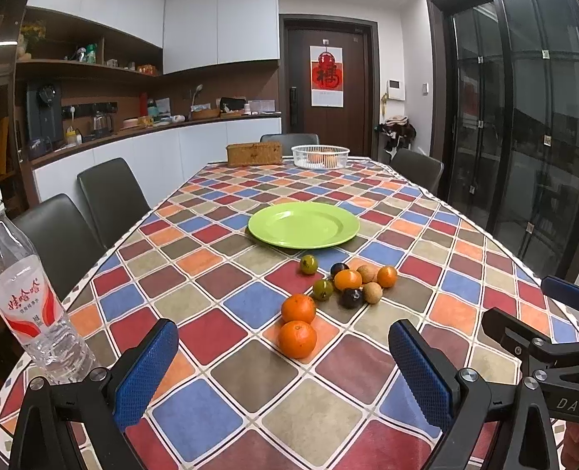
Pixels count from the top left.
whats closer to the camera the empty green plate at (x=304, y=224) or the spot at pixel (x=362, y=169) empty green plate at (x=304, y=224)
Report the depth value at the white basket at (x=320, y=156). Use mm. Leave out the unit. 1001
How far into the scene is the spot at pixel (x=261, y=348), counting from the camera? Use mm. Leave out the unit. 260
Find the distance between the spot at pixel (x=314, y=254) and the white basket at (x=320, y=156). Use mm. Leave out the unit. 670
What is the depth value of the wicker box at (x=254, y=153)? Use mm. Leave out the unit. 1135
